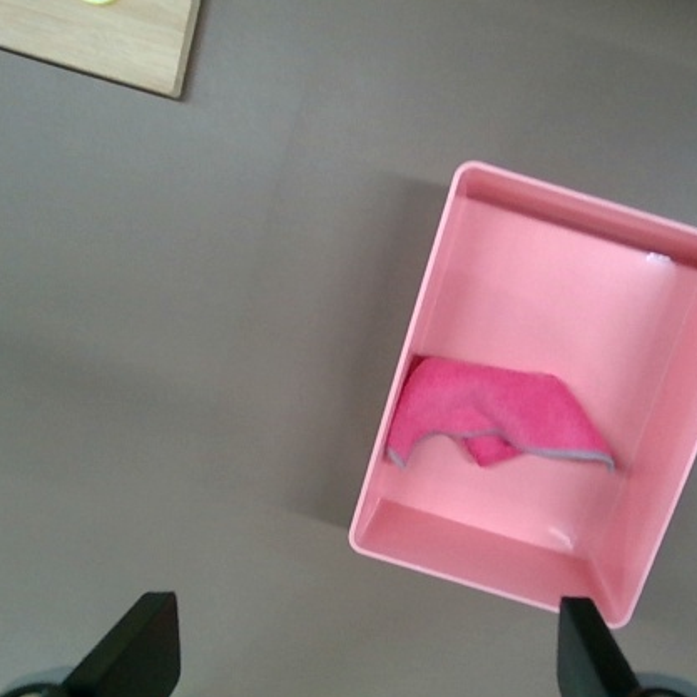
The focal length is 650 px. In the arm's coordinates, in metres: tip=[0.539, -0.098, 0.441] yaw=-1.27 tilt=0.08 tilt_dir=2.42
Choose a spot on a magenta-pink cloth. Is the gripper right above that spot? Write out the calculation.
Magenta-pink cloth: pixel (505, 413)
Where the gripper would land: (434, 372)
Gap right in the picture ~ 0.059 m
Gap up in the picture ~ -0.035 m
Picture right, in the arm's axes = (cos(yaw), sin(yaw)) = (cos(-1.27), sin(-1.27)) = (0.296, -0.955)
Picture up, in the arm's axes = (-sin(yaw), cos(yaw)) = (0.955, 0.296)
Move = gap right * picture right + gap up * picture up = 0.059 * (0.296, -0.955) + (-0.035) * (0.955, 0.296) = (-0.016, -0.067) m
New position = tip + move = (0.539, -0.098) + (-0.016, -0.067) = (0.523, -0.165) m
Length of the move = sqrt((-0.016)**2 + (-0.067)**2) = 0.069 m
Lined up (within 0.02 m)? 0.069 >= 0.02, so no
